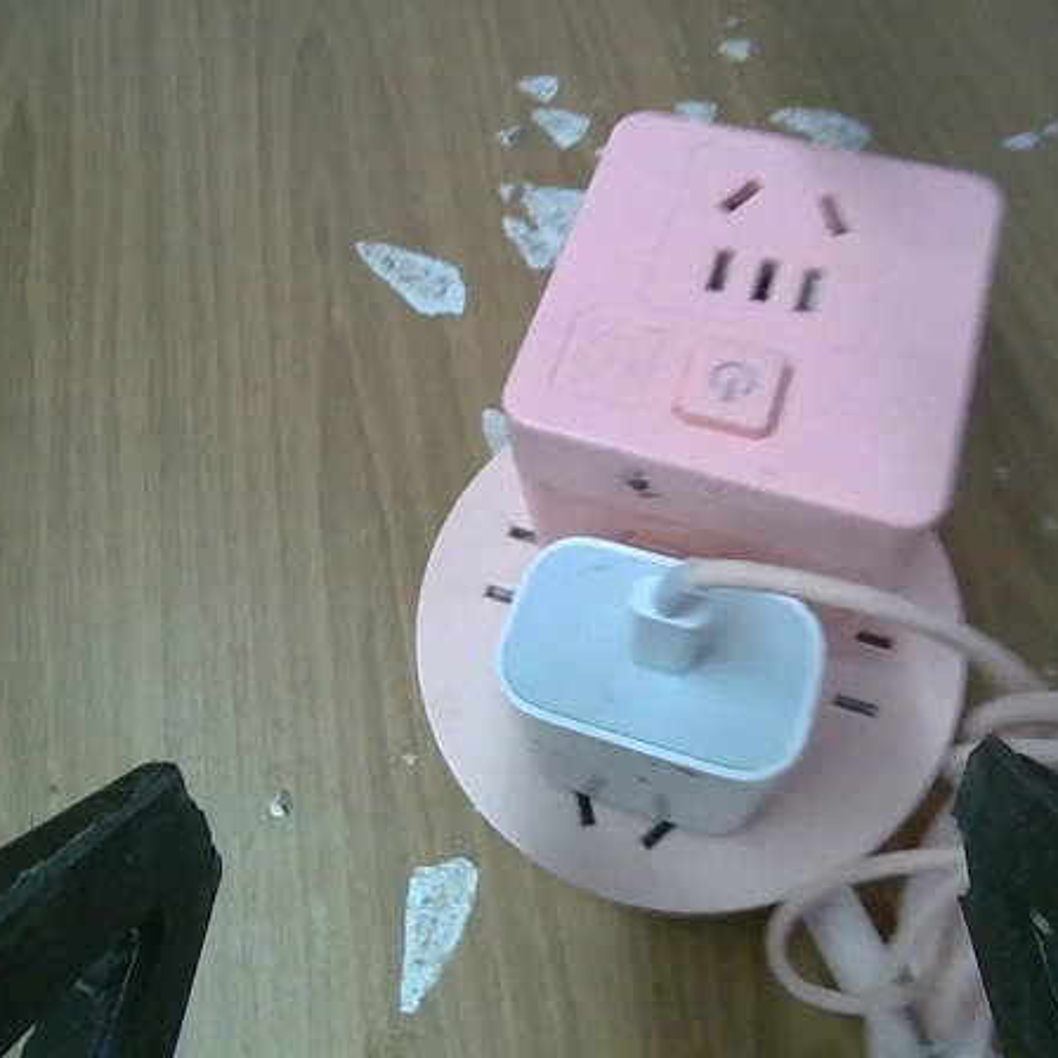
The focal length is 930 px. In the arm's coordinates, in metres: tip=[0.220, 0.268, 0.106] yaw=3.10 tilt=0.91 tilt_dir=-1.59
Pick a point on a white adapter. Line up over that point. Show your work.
White adapter: at (683, 740)
Where the gripper would land: (602, 863)
Offset right in the image ≈ 0.012 m
Offset up in the image ≈ 0.011 m
Image right, in the arm's axes = (cos(yaw), sin(yaw)) = (cos(3.10), sin(3.10)) = (-0.999, 0.042)
Image up, in the arm's axes = (-sin(yaw), cos(yaw)) = (-0.042, -0.999)
Move = offset right · image right + offset up · image up = 0.012 · (-0.999, 0.042) + 0.011 · (-0.042, -0.999) = (-0.012, -0.010) m
Target = tip + move = (0.220, 0.268) + (-0.012, -0.010) = (0.208, 0.258) m
Distance to move = √((-0.012)² + (-0.010)²) = 0.016 m
Lined up to begin with (within 0.02 m)? 0.016 < 0.02, so yes
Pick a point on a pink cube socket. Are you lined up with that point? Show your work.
Pink cube socket: at (742, 379)
Where the gripper would land: (602, 863)
Offset right in the image ≈ 0.021 m
Offset up in the image ≈ 0.054 m
Image right, in the arm's axes = (cos(yaw), sin(yaw)) = (cos(3.10), sin(3.10)) = (-0.999, 0.042)
Image up, in the arm's axes = (-sin(yaw), cos(yaw)) = (-0.042, -0.999)
Move = offset right · image right + offset up · image up = 0.021 · (-0.999, 0.042) + 0.054 · (-0.042, -0.999) = (-0.023, -0.053) m
Target = tip + move = (0.220, 0.268) + (-0.023, -0.053) = (0.197, 0.215) m
Distance to move = √((-0.023)² + (-0.053)²) = 0.058 m
Lined up (within 0.02 m)? 0.058 ≥ 0.02, so no
